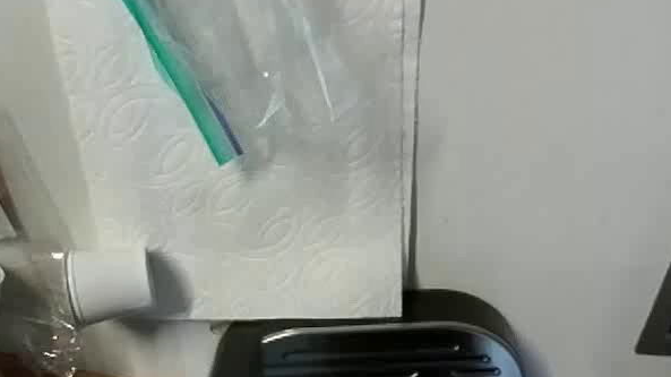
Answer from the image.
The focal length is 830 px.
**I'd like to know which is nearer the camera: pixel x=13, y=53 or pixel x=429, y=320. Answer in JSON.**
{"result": "pixel x=13, y=53"}

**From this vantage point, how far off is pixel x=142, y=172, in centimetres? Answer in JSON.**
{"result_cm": 44}

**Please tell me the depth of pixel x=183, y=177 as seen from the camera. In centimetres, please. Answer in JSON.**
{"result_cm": 44}

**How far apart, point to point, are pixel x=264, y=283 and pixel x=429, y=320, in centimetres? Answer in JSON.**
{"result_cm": 10}

